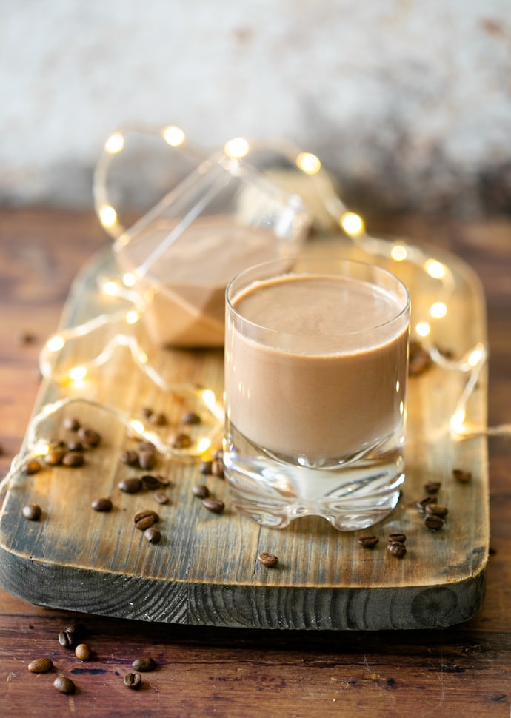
In this image, the depth of the glass rim is roughly 53 centimeters.
Along the camera's viewing axis, the thick glass base is 50 centimeters out.
The camera sees the shot glass at a depth of 49 centimeters.
The distance between the lens and the spot at (313, 527) is 51 centimeters.
The distance between the lens and the spot at (128, 465) is 55 centimeters.
